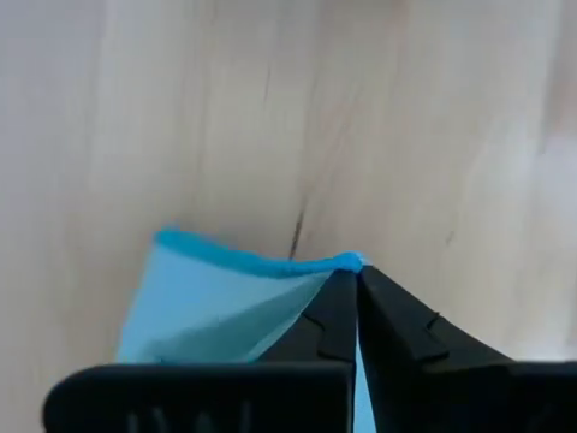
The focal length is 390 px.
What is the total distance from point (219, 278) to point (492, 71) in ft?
0.588

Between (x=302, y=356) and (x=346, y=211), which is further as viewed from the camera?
(x=346, y=211)

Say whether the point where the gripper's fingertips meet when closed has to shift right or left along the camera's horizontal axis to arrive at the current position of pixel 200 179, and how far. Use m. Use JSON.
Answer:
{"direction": "left", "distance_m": 0.059}

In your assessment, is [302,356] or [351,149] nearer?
[302,356]

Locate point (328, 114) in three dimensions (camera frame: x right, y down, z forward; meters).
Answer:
(0.020, -0.050, 0.191)

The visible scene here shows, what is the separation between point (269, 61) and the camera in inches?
7.23

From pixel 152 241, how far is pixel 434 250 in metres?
0.144

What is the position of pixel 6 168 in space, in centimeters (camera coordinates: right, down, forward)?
(-11.7, -2.0, 17.0)

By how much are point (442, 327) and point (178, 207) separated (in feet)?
0.462

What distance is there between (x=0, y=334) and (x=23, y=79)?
4.28 inches

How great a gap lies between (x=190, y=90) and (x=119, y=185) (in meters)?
0.053

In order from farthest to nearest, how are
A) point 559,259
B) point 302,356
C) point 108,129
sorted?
point 559,259 → point 108,129 → point 302,356

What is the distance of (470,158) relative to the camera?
20.6cm

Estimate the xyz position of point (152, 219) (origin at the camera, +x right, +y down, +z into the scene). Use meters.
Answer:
(-0.062, 0.001, 0.182)

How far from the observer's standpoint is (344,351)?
0.201ft

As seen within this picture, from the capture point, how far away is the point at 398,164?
0.653 ft

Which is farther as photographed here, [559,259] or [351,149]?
[559,259]

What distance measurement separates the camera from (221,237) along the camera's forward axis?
0.615 feet

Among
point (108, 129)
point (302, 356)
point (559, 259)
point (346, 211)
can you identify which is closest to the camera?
point (302, 356)

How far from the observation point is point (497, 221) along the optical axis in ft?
0.698

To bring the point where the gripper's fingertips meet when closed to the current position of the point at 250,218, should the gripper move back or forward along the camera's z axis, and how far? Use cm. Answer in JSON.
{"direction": "forward", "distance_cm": 8.1}

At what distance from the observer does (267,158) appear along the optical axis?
0.188 m

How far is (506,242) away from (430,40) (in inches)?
4.72

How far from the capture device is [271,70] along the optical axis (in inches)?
7.24

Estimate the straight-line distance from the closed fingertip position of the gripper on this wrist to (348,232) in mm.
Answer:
92

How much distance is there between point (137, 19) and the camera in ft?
0.567

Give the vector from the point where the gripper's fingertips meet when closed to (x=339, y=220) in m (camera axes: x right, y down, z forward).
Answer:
(0.008, -0.018, 0.089)
